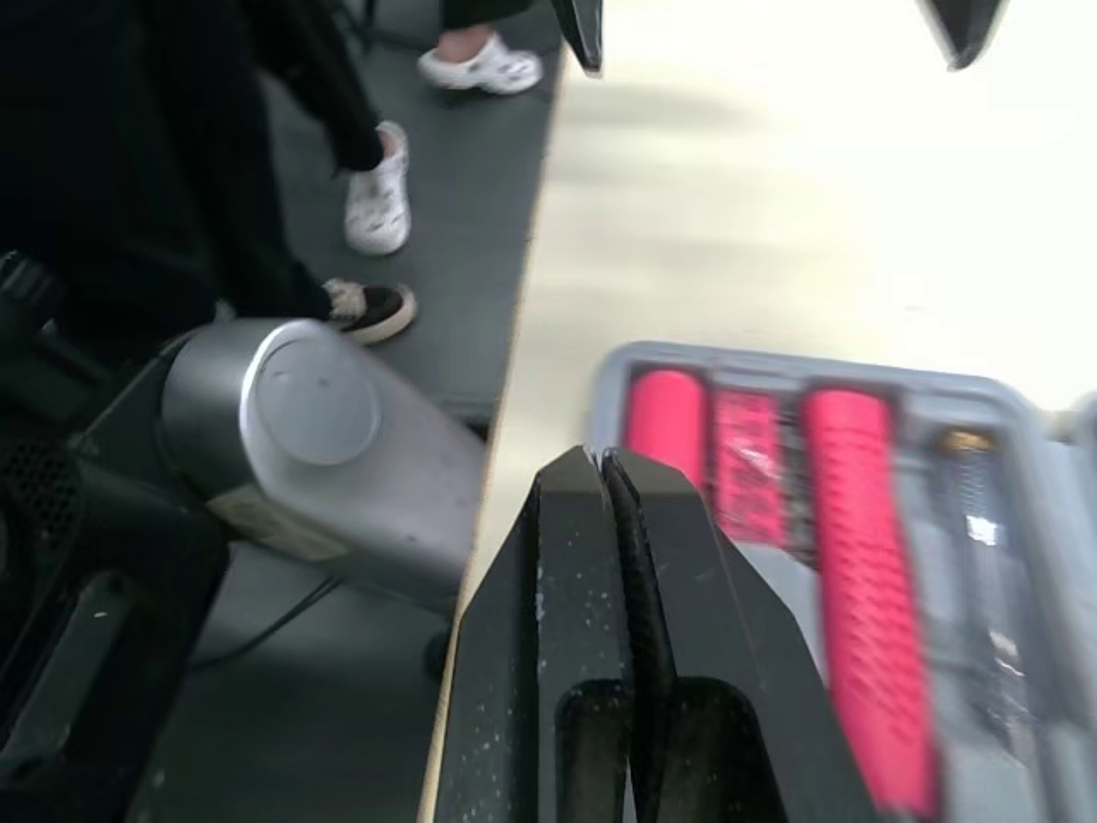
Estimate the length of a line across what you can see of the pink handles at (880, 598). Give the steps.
Physical size ~ 2.2 cm
Opposite edges: (821, 607), (914, 594)
Size in pixels = sqrt((914 - 821)**2 + (607 - 594)**2) = 94 px
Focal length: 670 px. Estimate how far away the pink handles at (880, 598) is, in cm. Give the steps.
Distance from the camera = focal length * physical size / size in pixels = 670 * 2.2 / 94 = 15.7 cm
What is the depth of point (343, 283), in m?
1.025
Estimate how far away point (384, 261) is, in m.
1.131
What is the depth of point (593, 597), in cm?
6.2
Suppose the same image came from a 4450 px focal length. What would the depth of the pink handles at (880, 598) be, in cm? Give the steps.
Distance from the camera = focal length * physical size / size in pixels = 4450 * 2.2 / 94 = 104.1 cm
